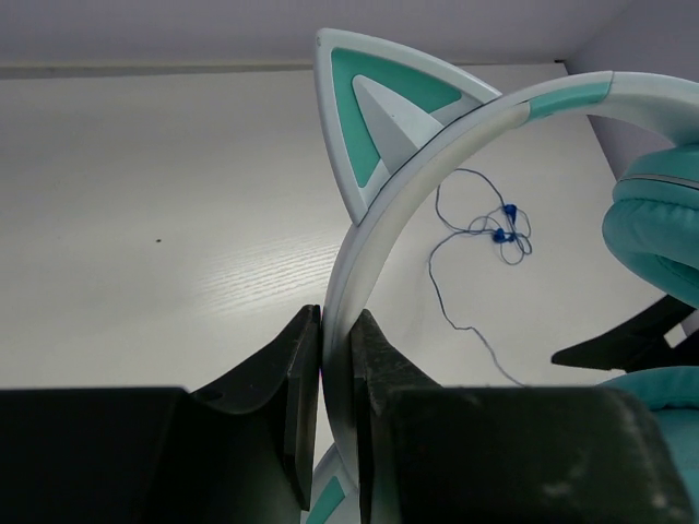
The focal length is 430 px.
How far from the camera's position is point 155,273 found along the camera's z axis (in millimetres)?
461

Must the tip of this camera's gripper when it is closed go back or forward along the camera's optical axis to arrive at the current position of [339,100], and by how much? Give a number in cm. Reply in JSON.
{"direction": "back", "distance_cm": 3.1}

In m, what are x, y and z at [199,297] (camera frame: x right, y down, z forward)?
(-0.170, 0.032, 0.472)

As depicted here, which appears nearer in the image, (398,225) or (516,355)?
(398,225)

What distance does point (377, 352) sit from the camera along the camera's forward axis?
0.101 m

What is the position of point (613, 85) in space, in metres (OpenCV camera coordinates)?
(0.072, -0.050, 0.117)

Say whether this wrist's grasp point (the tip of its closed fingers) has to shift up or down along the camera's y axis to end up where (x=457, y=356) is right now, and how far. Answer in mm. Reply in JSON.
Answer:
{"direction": "down", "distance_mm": 103}

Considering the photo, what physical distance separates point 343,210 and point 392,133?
0.456 metres

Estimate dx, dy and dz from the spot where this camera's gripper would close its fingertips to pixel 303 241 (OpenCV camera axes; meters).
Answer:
(-0.056, -0.049, 0.388)

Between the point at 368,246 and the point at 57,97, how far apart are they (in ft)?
1.705

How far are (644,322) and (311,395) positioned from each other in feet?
1.158

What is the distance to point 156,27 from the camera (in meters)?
0.482

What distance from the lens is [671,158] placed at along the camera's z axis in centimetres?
12.8

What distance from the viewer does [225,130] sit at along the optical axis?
0.538 m

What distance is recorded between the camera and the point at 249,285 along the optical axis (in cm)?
49.6

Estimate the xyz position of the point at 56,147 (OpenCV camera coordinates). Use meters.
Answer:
(-0.321, -0.130, 0.457)

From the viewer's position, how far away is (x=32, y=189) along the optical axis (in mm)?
438

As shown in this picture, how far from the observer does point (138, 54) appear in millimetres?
510

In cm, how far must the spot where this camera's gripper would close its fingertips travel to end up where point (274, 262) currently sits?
37.7

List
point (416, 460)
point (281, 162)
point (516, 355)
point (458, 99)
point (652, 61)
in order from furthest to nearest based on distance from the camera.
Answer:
point (652, 61) → point (516, 355) → point (281, 162) → point (458, 99) → point (416, 460)

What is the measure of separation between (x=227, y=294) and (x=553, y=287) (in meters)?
0.501

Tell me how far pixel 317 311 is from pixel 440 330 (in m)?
0.463

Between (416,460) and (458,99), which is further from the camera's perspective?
(458,99)

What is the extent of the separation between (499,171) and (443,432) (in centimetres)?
73.2

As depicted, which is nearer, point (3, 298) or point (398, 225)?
point (398, 225)

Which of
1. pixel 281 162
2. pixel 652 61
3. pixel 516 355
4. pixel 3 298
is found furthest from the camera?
pixel 652 61

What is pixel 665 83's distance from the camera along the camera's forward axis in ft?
0.386
